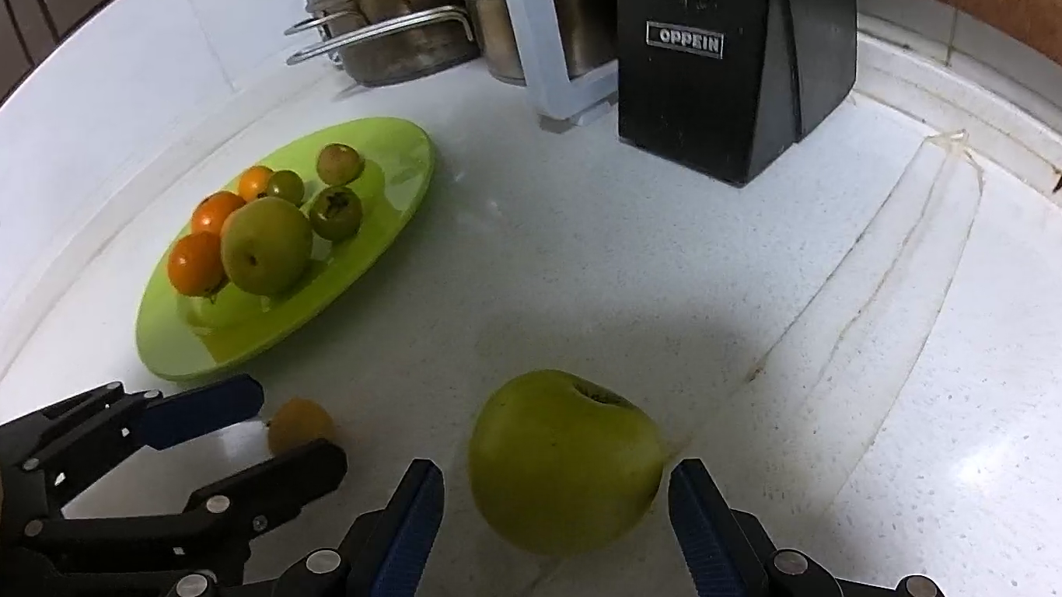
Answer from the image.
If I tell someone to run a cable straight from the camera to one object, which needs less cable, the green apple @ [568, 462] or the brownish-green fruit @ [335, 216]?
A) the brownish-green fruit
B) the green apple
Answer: B)
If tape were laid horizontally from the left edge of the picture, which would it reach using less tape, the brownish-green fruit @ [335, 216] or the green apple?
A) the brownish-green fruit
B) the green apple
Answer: A)
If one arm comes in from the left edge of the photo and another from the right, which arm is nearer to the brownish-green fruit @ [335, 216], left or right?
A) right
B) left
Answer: B)
